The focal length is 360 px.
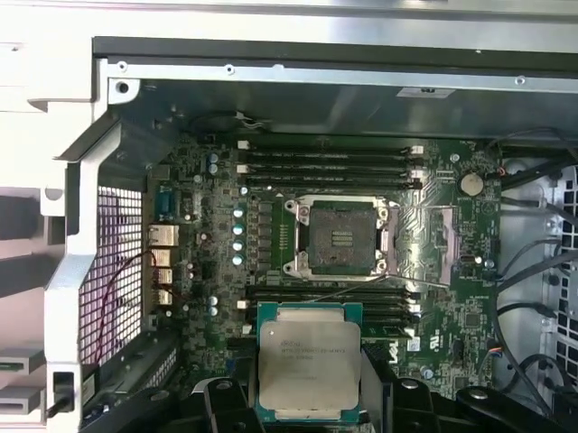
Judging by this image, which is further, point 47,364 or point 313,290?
point 313,290

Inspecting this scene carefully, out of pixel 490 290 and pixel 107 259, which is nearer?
pixel 107 259

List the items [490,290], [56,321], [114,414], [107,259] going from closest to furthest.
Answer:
[114,414]
[56,321]
[107,259]
[490,290]

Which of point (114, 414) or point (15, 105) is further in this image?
point (15, 105)

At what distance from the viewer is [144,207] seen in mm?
282

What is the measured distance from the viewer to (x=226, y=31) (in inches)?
13.05

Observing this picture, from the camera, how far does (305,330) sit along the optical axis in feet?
0.493

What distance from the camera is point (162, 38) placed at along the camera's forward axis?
0.165 meters

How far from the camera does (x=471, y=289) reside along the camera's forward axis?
0.324 metres

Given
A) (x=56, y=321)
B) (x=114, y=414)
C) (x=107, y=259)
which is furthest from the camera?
(x=107, y=259)

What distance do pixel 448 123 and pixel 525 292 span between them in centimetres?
18.6

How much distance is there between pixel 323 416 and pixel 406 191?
0.220m

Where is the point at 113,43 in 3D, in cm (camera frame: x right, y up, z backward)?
(-8.1, 8.2, -16.4)

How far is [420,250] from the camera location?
322 mm

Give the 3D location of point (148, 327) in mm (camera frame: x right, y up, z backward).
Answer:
(-114, -86, -292)

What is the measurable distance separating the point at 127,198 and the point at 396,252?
0.744ft

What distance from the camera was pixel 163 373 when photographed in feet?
0.909

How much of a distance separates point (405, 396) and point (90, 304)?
16.5cm

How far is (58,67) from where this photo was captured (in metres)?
0.164

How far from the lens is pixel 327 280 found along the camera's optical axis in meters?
0.320

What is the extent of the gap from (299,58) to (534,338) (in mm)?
345

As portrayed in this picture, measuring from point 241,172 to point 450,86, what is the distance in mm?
184

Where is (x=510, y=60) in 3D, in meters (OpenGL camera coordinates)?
(0.106, 0.077, -0.168)
